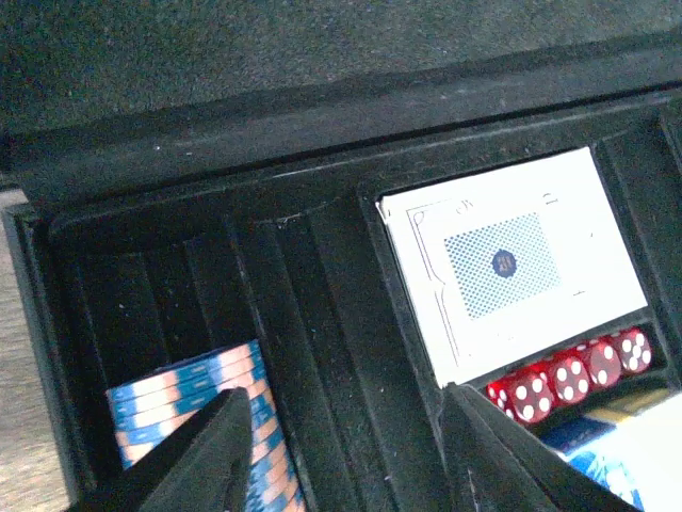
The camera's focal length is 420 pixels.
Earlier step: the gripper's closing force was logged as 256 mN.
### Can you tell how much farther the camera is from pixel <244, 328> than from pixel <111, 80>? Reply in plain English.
Pixel <244, 328> is farther by 31 millimeters.

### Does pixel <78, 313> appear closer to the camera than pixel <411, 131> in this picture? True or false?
True.

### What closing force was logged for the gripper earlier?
256 mN

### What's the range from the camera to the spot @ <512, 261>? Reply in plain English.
It's about 144 millimeters away.

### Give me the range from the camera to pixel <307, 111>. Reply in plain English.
Around 119 millimeters.

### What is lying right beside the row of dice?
A white pack with a blue patterned rectangle on it is right beside the dice.

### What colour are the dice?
The dice are red with white dots.

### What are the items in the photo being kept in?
A black compartmented case

